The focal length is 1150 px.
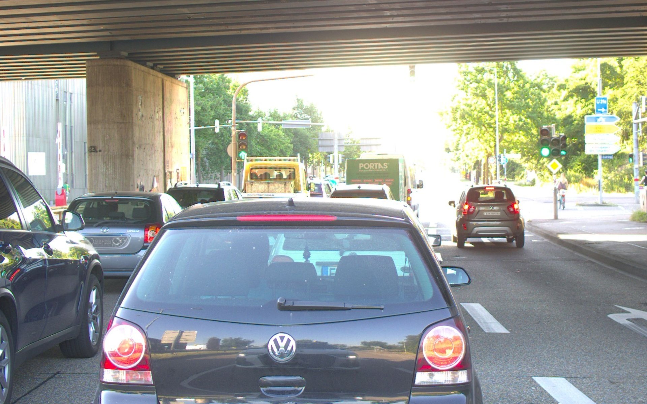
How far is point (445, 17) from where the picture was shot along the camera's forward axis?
82.7ft

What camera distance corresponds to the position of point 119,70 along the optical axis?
30.2m

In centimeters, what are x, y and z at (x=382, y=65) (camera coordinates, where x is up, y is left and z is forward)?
(413, -193, 3631)

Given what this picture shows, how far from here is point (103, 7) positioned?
2268 centimetres

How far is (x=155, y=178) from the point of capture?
3198 centimetres

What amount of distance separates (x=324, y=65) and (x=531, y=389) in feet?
91.7

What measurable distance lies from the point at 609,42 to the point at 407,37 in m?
5.83

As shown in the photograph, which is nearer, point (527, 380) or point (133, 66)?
point (527, 380)

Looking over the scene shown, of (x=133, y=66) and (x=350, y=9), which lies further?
(x=133, y=66)

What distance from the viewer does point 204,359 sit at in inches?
172

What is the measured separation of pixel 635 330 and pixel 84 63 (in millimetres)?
24738

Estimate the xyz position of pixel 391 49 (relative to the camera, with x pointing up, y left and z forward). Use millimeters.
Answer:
(4127, -1954, 32292)

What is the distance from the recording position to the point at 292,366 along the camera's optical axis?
437cm

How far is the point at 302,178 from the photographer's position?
36.1 m

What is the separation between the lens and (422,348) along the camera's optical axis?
4.46 metres

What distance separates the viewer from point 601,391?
8780mm

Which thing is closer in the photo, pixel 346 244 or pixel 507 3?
pixel 346 244

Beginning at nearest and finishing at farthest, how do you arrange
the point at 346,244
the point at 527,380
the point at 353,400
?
1. the point at 353,400
2. the point at 346,244
3. the point at 527,380

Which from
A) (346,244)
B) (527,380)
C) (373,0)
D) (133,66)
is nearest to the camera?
(346,244)

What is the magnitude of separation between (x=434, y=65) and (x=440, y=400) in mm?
32277

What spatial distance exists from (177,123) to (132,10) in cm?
1144

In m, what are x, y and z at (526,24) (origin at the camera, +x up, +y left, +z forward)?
(4.27, -5.07, 28.56)

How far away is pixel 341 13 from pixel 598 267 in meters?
7.65
